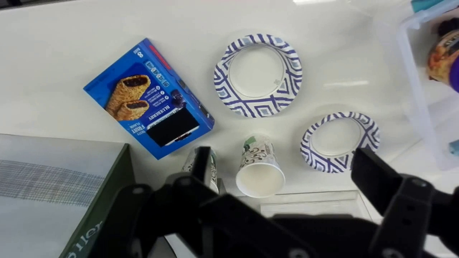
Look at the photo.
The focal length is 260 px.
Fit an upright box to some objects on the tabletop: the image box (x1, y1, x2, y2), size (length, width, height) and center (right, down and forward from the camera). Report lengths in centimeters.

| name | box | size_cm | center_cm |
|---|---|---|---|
| patterned paper plate | [214, 34, 302, 118] | [15.1, 14.3, 1.9] | [5.1, -9.2, 47.3] |

